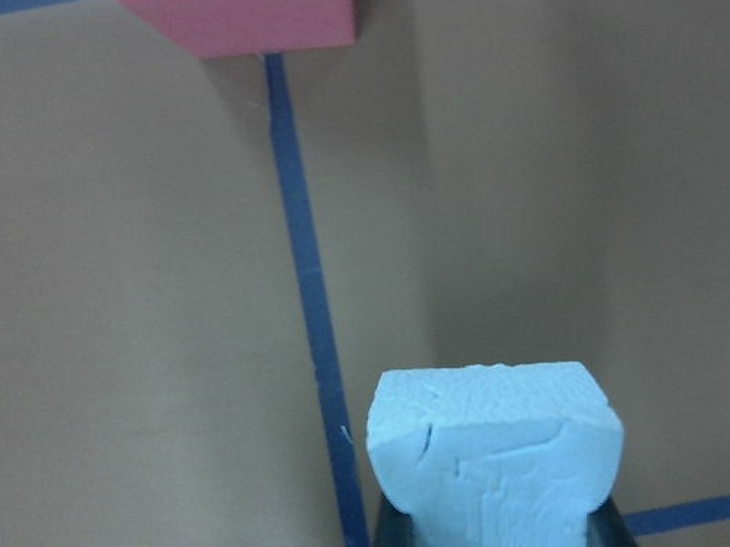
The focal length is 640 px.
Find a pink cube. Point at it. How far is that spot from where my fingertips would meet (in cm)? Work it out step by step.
Where the fingertips would meet: pixel (493, 524), depth ≈ 16.0 cm
Pink cube: pixel (218, 10), depth ≈ 20.2 cm
Ahead = object depth − fingertip depth = 20.2 − 16.0 = 4.2 cm
Right of the fingertips ≈ -8.4 cm
Down from the fingertips ≈ -14.8 cm
Straight-line distance = √(ahead² + right² + down²) = √(4.2² + (-8.4)² + (-14.8)²) = 17.5 cm
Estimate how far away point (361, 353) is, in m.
0.25
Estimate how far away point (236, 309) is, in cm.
24.9
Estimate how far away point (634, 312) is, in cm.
25.1
